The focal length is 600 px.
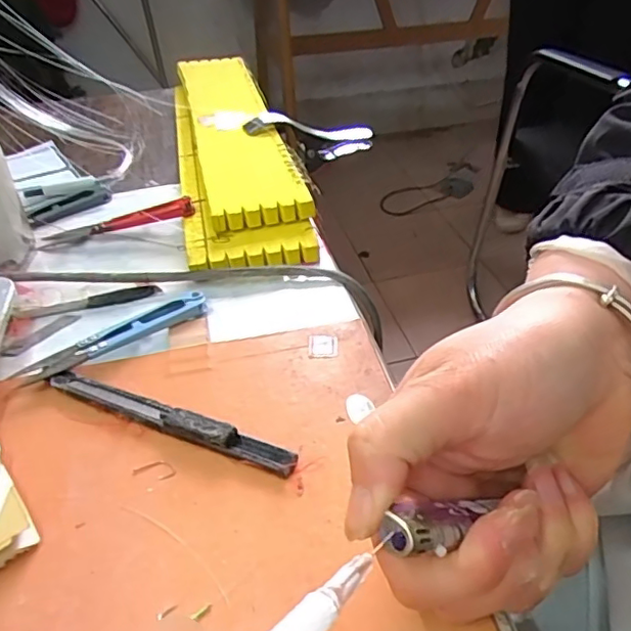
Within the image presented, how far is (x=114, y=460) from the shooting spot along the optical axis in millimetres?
255

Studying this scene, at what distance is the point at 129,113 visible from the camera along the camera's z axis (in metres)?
0.566

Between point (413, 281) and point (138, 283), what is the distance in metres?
1.139

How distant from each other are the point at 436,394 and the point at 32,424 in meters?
0.192

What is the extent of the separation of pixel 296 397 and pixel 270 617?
101 millimetres

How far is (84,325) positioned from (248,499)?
0.157 m

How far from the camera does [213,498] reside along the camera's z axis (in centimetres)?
23.9

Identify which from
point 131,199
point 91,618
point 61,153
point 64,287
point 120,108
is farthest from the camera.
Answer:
point 120,108

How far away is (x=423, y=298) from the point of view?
1.407 meters

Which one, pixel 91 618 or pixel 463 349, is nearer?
pixel 463 349

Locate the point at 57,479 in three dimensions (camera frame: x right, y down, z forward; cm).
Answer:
(-10.5, 6.7, 25.0)

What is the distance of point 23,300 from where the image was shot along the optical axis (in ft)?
1.158

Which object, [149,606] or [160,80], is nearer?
[149,606]

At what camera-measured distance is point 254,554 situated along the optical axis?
21.9 centimetres

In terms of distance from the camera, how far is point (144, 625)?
201 millimetres

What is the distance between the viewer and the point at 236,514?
232 millimetres

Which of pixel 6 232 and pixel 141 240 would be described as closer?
pixel 6 232

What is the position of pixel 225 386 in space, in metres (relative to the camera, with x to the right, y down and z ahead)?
(-0.043, 0.034, 0.288)

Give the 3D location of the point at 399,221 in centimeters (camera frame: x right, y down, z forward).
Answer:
(24.1, -26.9, 170.0)

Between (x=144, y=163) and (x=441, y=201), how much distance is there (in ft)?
4.542

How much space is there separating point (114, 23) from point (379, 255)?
3.162ft

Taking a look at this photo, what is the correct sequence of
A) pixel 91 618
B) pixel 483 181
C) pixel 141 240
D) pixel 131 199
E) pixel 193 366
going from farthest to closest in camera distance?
1. pixel 483 181
2. pixel 131 199
3. pixel 141 240
4. pixel 193 366
5. pixel 91 618

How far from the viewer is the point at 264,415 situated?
271 millimetres
